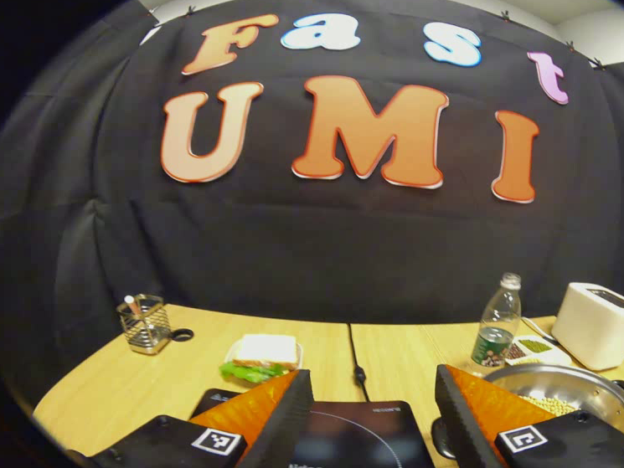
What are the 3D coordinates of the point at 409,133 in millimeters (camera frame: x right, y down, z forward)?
(212, -271, 552)

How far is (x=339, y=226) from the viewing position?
1.979 ft

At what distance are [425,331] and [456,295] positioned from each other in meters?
0.167

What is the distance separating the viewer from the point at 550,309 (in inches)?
21.90

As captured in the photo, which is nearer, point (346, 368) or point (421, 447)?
point (421, 447)

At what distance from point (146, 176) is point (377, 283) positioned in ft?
2.421

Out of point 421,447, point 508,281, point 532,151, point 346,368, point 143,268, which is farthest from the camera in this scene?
point 143,268

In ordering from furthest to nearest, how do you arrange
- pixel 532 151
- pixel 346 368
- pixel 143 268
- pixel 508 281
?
pixel 143 268, pixel 532 151, pixel 346 368, pixel 508 281

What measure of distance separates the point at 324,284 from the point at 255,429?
22.04 inches

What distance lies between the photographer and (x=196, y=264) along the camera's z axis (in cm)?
67.3

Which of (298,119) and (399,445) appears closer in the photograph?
(399,445)

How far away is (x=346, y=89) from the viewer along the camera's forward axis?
55.3 cm

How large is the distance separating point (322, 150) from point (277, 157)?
107 mm

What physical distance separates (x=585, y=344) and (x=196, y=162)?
101.1 centimetres

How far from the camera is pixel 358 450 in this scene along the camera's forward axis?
18.8cm

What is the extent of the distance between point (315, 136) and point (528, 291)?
752 mm

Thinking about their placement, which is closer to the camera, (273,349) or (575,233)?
(273,349)

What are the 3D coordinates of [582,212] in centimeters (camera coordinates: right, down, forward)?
(82.1, -10.6, 50.6)

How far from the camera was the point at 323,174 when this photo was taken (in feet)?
1.931

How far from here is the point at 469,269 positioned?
1.908 ft

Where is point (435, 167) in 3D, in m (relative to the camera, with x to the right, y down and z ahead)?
(0.280, -0.182, 0.558)

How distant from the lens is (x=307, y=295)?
0.636 m

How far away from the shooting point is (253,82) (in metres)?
0.589
